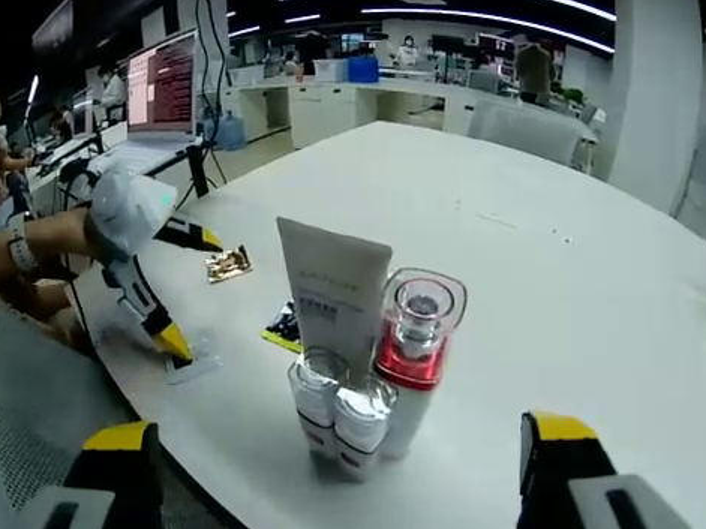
When point <475, 510> and point <523, 384> are compared by distance to the camera, the closer is point <475, 510>.
The z-distance from the camera to point <144, 370> is 277 millimeters.
The estimated distance from point <523, 384> to point <218, 373> is 310 millimeters.
